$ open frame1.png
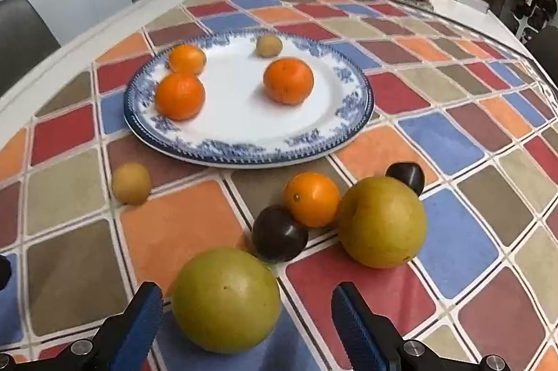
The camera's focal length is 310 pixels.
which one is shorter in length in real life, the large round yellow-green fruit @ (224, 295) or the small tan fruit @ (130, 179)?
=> the small tan fruit
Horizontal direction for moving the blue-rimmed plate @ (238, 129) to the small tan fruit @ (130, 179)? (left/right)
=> left
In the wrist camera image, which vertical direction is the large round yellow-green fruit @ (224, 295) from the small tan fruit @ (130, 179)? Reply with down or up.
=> down
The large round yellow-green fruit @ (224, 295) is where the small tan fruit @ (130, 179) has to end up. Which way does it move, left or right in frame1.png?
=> right
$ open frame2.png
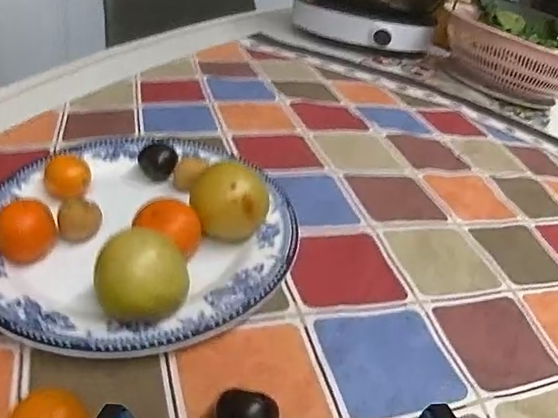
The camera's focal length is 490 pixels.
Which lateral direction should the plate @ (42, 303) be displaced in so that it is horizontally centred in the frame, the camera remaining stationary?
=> right
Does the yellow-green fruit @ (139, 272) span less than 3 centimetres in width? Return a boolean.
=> false
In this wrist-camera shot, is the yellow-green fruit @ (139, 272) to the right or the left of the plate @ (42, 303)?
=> right
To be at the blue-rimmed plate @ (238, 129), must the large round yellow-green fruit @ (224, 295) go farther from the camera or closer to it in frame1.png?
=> farther
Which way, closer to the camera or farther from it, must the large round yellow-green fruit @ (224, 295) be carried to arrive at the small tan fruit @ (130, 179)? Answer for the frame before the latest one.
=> farther
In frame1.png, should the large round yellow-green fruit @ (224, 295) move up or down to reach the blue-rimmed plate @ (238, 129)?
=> up
